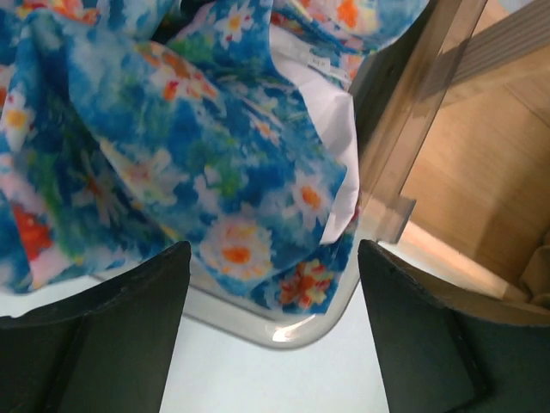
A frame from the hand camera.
How far does the spot at (x=248, y=319) lie from the point of view of this shot?
A. 573 millimeters B. 196 millimeters C. 335 millimeters
B
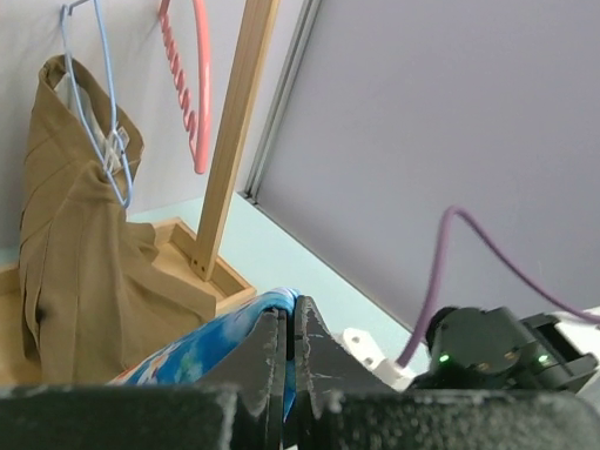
How far does the spot at (x=338, y=279) lie from the point of view of this shot?
A. 557 millimeters B. 1020 millimeters
B
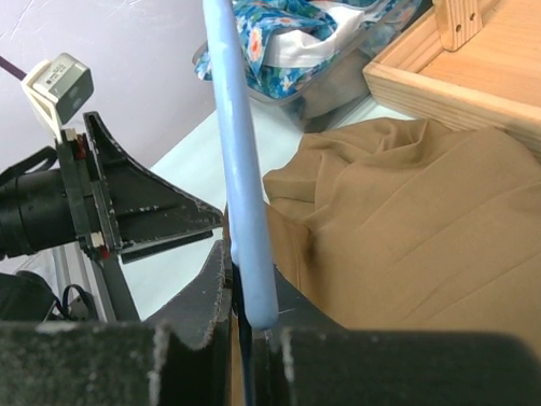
How far does the spot at (x=495, y=313) lie from the point of view of this shot?
A. 464 millimeters B. 268 millimeters
B
